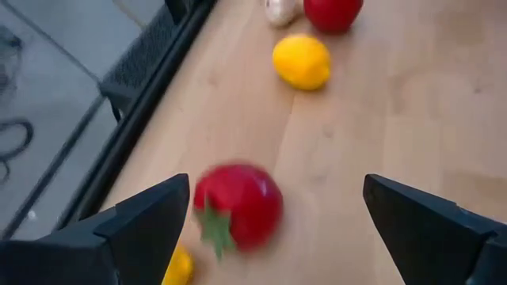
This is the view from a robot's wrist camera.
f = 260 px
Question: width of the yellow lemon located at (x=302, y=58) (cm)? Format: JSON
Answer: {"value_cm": 5.8}

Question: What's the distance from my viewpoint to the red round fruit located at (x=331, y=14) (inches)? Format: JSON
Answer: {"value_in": 11.4}

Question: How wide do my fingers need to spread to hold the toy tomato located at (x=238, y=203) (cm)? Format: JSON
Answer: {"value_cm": 6.0}

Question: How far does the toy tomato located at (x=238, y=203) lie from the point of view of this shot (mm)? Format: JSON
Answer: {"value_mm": 166}

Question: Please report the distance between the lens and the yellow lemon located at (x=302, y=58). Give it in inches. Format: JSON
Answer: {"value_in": 10.0}

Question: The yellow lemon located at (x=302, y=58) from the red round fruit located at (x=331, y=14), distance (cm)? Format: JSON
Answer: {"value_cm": 8.2}

